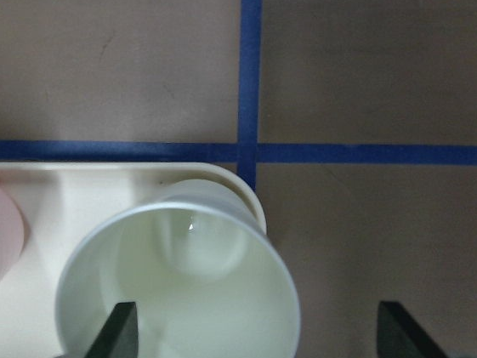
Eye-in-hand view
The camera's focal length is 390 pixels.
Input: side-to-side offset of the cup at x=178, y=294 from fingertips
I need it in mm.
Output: 38mm left
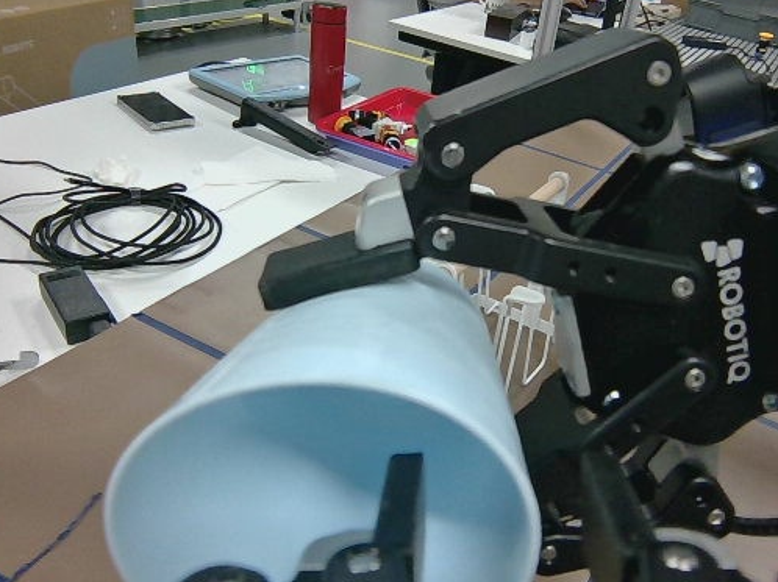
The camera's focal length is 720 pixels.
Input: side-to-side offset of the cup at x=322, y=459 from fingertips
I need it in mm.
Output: 46mm left
